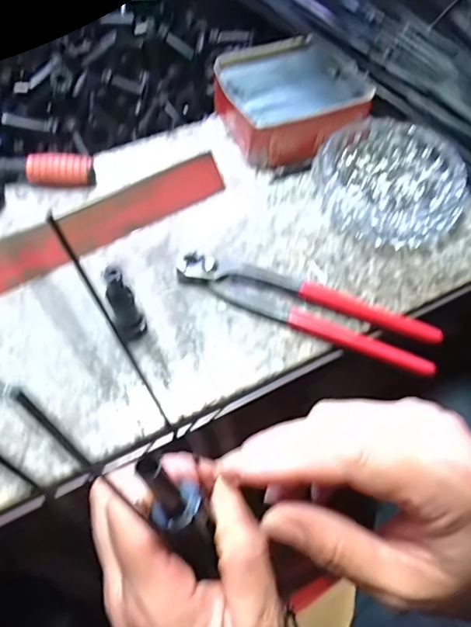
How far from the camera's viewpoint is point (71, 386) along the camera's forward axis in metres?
0.340

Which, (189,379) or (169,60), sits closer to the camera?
(189,379)

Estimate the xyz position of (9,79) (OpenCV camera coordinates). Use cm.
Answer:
(-20.4, -21.2, 45.0)

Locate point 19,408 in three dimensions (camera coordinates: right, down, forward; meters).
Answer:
(-0.143, 0.063, 0.329)

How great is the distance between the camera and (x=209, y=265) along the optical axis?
37.6 centimetres

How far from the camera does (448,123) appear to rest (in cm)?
42.6

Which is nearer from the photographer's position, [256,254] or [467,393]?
[256,254]

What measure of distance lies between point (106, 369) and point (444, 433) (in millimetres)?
232

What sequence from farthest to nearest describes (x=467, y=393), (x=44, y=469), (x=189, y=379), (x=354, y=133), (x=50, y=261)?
(x=467, y=393), (x=354, y=133), (x=50, y=261), (x=189, y=379), (x=44, y=469)

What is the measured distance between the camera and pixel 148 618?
17.4 centimetres

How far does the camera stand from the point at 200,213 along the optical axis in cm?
42.2

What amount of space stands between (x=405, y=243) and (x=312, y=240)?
7.4 centimetres

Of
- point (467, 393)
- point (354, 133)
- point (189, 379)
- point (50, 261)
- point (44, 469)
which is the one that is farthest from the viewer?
point (467, 393)

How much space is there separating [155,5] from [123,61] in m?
0.078

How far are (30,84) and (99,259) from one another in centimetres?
18.9

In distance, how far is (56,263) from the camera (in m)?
0.389

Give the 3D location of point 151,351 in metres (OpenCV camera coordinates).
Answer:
(-0.060, 0.027, 0.355)

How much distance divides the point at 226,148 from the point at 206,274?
15.8cm

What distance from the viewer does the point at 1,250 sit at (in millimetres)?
399

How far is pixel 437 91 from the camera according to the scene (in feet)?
1.409

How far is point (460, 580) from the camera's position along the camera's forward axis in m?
0.173

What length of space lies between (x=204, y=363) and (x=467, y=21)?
0.385 meters
